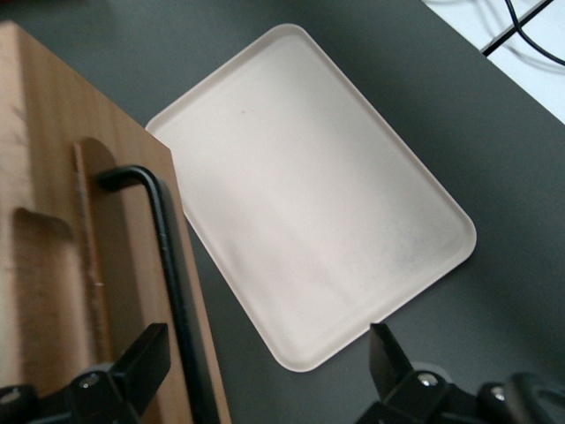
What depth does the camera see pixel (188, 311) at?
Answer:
It's about 6.8in away.
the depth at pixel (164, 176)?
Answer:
It's roughly 10.7in from the lens.
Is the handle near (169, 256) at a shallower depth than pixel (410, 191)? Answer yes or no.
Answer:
yes
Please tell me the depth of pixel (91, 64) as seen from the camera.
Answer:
20.0in.
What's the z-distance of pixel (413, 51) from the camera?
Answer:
Around 17.1in.
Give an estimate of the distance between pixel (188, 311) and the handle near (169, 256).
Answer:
roughly 1.2in
